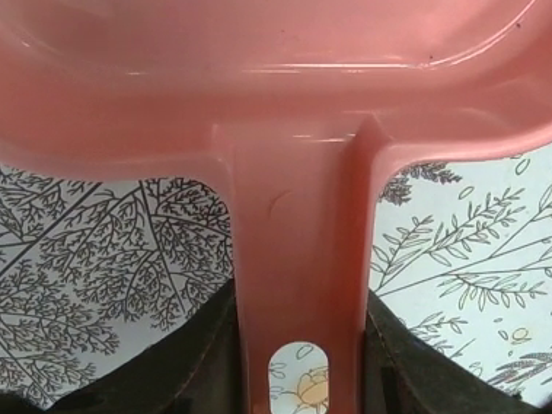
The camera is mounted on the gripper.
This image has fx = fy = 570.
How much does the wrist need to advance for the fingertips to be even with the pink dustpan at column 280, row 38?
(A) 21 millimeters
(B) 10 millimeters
A
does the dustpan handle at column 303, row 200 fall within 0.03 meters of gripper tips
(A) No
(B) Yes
A
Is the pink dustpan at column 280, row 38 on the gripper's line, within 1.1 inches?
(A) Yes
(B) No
B
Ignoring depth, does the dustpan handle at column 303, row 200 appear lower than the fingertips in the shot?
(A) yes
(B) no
B
